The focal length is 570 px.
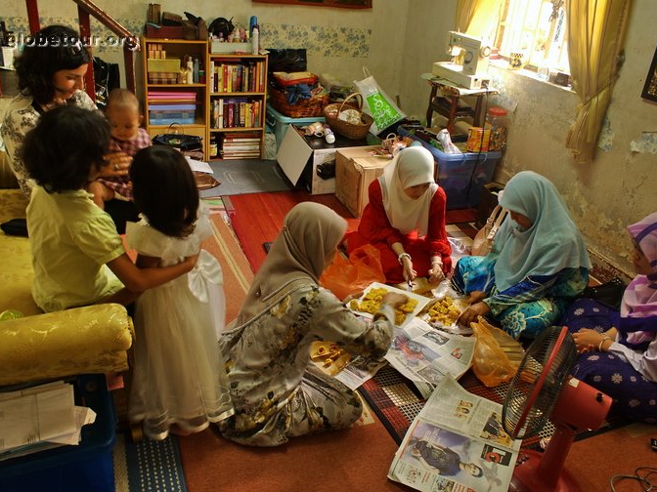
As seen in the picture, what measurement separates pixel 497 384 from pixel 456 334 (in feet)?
1.08

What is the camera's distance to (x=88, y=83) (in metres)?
3.65

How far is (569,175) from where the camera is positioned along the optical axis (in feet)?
12.0

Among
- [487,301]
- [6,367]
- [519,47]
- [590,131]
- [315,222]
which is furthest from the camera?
[519,47]

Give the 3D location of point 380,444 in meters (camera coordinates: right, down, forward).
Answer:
(0.20, 0.75, 2.15)

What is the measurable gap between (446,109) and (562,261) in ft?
6.32

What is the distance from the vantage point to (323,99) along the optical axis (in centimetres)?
471

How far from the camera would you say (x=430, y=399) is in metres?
2.30

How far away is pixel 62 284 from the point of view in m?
1.86

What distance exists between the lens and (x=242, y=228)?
12.1 feet

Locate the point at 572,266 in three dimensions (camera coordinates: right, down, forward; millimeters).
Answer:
(1150, 95, 2701)

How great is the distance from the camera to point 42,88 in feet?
7.79

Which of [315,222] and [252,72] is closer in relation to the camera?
[315,222]

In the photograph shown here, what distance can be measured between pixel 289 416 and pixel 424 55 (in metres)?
3.86

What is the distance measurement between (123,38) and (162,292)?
2.47 m

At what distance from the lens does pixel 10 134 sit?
2380 mm

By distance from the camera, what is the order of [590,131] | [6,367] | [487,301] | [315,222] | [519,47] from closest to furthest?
[6,367]
[315,222]
[487,301]
[590,131]
[519,47]

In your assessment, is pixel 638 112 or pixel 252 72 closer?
pixel 638 112

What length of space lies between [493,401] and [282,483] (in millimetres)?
938

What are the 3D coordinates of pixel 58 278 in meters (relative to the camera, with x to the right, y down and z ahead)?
(-0.87, 0.11, 1.85)

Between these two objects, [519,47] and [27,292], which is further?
[519,47]

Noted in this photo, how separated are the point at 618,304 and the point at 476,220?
4.49 feet

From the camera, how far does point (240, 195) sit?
4166 millimetres
